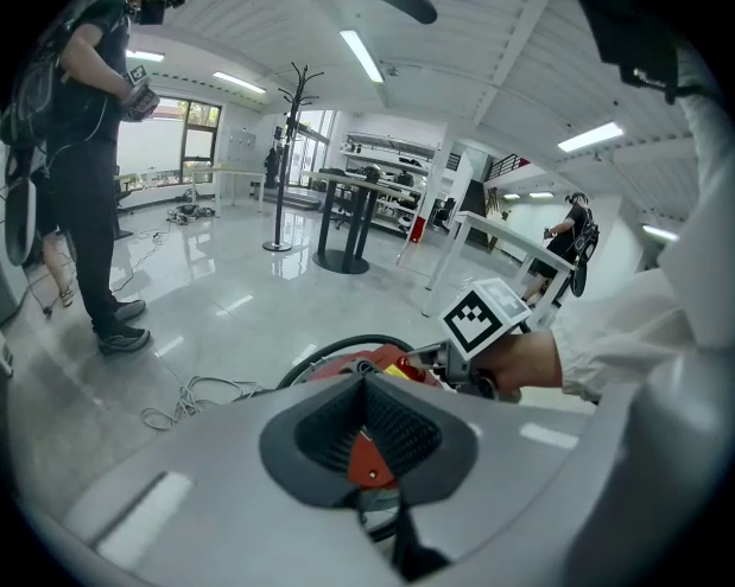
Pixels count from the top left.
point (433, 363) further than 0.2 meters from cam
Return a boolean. True
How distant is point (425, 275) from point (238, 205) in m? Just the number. 3.65
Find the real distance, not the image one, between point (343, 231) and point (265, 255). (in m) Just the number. 1.49
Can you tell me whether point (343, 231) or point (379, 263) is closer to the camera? point (379, 263)
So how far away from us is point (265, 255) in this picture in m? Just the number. 1.40
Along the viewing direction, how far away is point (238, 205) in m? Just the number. 2.86
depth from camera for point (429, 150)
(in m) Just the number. 2.54
